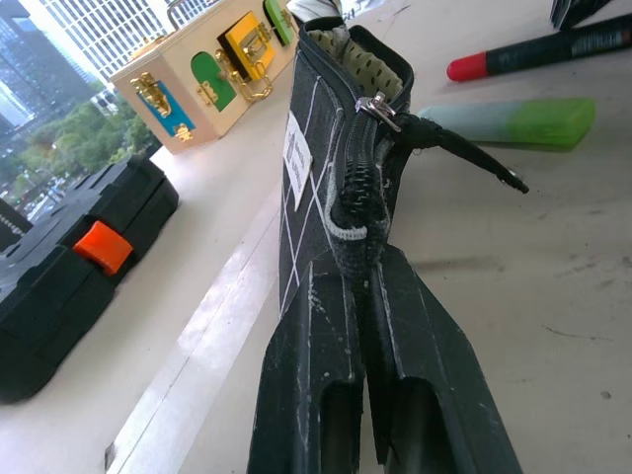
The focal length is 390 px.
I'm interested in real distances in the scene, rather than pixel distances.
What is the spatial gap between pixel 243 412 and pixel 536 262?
0.130 metres

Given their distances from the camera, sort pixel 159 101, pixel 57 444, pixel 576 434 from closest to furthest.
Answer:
pixel 576 434
pixel 57 444
pixel 159 101

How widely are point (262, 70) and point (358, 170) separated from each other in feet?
1.556

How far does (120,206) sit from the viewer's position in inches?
12.59

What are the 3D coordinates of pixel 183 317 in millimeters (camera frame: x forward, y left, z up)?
(236, 83, -45)

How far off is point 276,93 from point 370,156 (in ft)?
1.488

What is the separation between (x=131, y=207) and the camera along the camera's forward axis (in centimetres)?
32.8

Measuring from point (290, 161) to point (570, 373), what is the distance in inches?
4.91

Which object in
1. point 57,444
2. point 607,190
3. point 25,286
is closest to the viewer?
point 607,190

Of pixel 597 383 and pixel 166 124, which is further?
pixel 166 124

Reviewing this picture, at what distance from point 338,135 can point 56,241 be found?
27.1 centimetres

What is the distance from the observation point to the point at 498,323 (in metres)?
0.138

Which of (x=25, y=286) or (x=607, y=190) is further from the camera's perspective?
(x=25, y=286)

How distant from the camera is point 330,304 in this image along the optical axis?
0.068 meters

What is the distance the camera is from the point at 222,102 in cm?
46.9

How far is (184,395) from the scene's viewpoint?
187mm

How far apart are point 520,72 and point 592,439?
0.751 ft

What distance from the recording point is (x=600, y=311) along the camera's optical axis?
0.408 feet

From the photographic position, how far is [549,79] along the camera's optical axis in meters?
0.232

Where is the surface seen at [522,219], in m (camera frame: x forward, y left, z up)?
(0.165, -0.085, 0.010)

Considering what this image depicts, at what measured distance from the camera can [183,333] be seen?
225mm

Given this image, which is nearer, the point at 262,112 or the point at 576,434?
the point at 576,434

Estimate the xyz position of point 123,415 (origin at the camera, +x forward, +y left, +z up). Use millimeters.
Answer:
(198, 100, -87)
